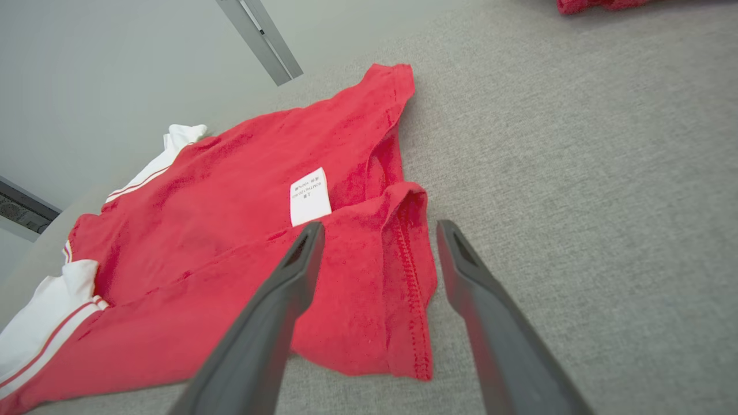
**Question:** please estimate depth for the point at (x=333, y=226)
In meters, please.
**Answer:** 0.158 m

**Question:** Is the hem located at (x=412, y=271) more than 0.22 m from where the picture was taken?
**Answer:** no

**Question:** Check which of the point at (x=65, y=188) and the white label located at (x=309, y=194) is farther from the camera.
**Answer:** the point at (x=65, y=188)

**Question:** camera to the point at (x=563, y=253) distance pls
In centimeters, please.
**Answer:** 12.7 cm

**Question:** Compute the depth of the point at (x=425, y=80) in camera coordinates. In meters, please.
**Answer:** 0.245 m

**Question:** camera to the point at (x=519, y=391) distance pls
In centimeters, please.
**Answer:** 5.6 cm

